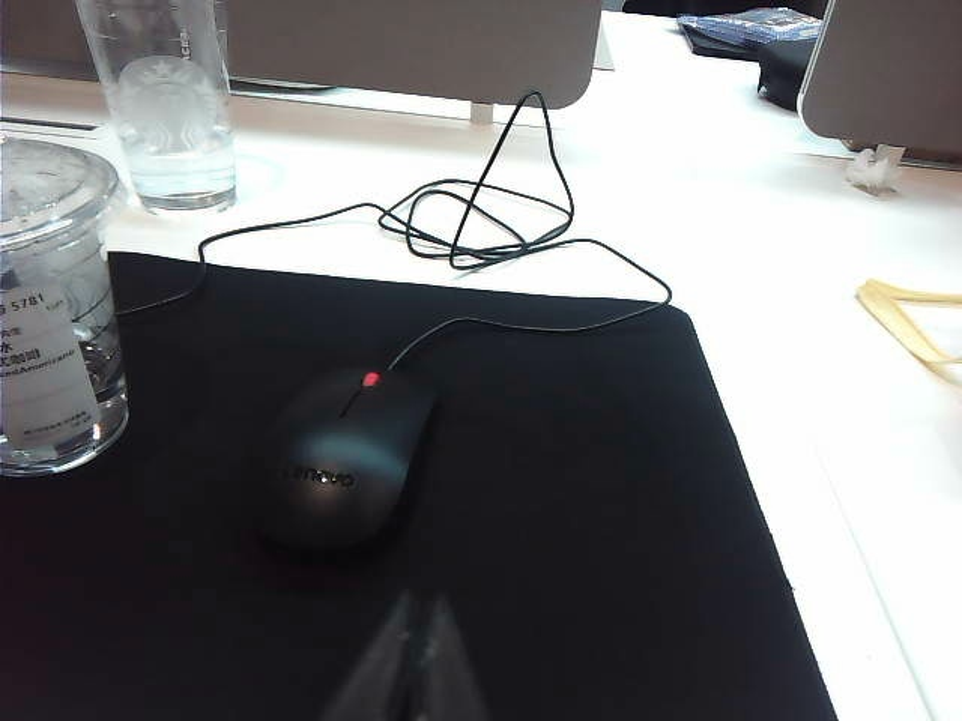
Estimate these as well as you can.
Prompt: How should I move — left/right, up/down — so the gripper aims at the cup lid seen at <57, 188>?
Response: Left by 13.9cm / up by 1.0cm.

Prompt: Is the taller cup seen at <158, 51> still farther away than 70cm along the line the tool tip is pointing?
Response: No.

Prompt: What lateral offset separates the taller cup seen at <158, 51> from the gripper's fingertips?
Response: Left by 19.0cm.

Prompt: gripper cam: up or down to line up with the taller cup seen at <158, 51>?
Response: Up.

Prompt: i need the depth for the cup lid seen at <57, 188>
Response: 22.9cm.

